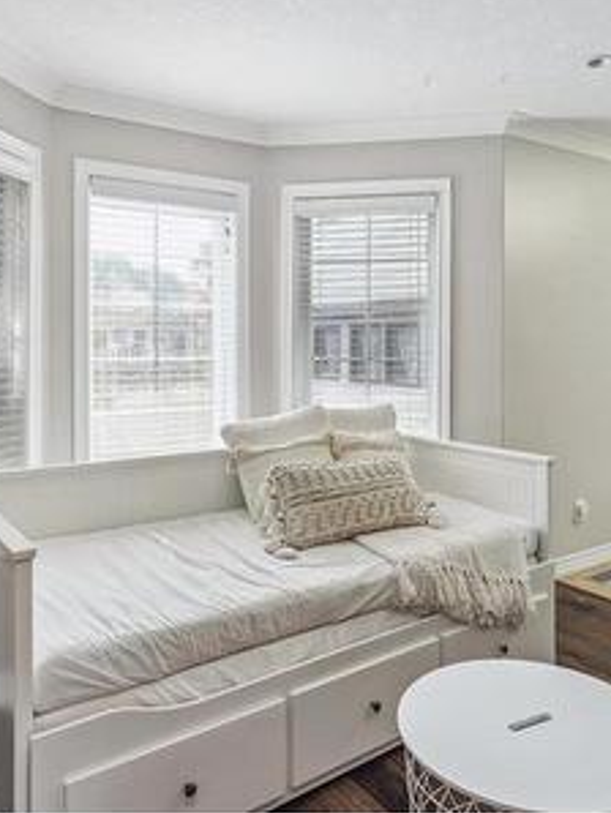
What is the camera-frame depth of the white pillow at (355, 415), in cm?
286.7
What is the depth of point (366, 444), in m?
2.727
